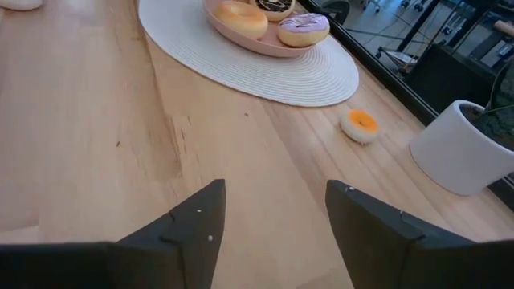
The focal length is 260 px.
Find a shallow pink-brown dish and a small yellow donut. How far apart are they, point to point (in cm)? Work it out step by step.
Shallow pink-brown dish: at (268, 46), depth ≈ 37.0 cm
Small yellow donut: at (359, 125), depth ≈ 31.4 cm
Offset in the image plane ≈ 15.7 cm
Depth offset = 37.0 − 31.4 = 5.6 cm
Distance = √(offset in the image plane² + depth offset²) = √(15.7² + 5.6²) = 16.7 cm
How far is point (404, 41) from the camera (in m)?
2.95
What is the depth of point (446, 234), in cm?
6.4
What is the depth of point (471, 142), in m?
0.28
